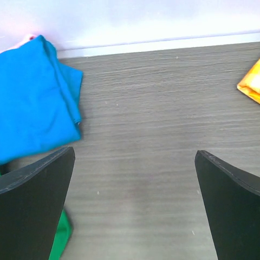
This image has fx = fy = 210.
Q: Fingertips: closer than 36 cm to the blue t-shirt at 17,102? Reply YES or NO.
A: YES
